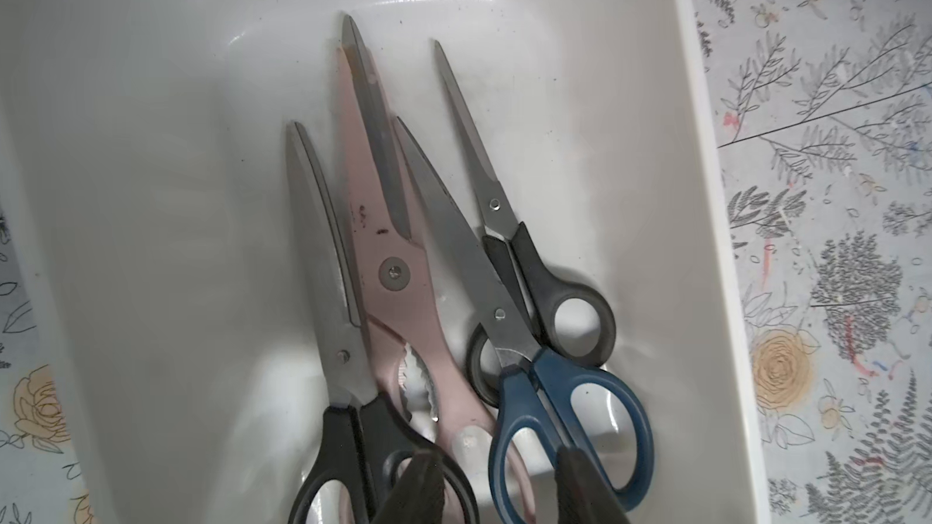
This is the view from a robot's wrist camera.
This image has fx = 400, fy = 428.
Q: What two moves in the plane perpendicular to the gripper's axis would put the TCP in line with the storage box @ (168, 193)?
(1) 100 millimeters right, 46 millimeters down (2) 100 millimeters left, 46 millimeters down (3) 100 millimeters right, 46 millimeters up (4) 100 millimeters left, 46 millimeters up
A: 4
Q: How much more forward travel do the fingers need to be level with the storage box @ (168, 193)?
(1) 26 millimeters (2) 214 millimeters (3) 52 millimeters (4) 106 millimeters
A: 3
